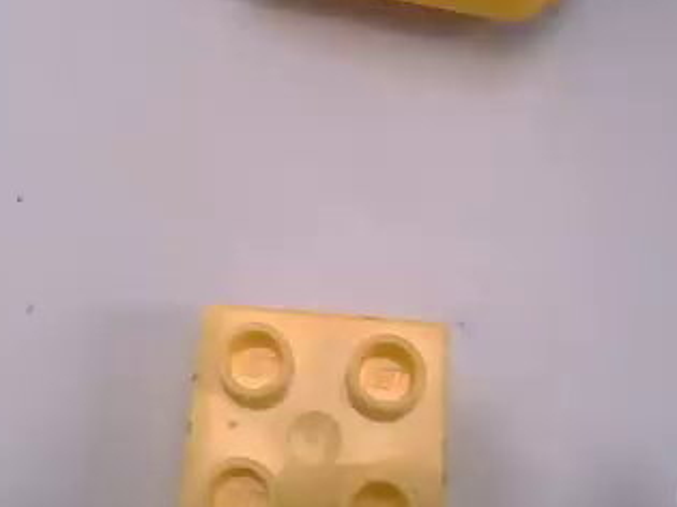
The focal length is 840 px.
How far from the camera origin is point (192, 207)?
141mm

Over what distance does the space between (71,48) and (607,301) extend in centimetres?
10.4

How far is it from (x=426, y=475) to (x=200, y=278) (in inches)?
2.00

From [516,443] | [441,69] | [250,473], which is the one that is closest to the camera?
[250,473]

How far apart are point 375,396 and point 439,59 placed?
0.236ft

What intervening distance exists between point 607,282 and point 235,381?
6.7 cm

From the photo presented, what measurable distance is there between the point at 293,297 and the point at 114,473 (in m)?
0.038

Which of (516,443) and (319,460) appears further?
(516,443)

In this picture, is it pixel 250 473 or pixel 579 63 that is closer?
pixel 250 473

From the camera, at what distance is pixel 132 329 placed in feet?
0.436

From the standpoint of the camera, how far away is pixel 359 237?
5.53 inches

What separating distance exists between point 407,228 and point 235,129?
35 mm

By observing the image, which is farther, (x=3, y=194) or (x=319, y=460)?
(x=3, y=194)

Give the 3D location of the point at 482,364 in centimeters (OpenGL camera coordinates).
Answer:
(2.2, -1.7, -13.4)

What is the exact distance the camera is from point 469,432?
0.131 m

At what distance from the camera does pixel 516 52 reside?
155mm

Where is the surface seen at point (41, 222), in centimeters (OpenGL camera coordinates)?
(-5.0, 0.5, -13.8)

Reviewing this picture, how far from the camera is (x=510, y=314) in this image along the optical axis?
137mm

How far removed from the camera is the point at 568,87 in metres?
0.152

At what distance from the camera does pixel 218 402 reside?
0.106 m

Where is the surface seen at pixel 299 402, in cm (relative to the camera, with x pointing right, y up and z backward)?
(-0.5, -1.8, -10.6)

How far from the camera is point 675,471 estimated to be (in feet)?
0.428

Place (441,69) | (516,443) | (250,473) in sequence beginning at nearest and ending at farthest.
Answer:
(250,473) < (516,443) < (441,69)
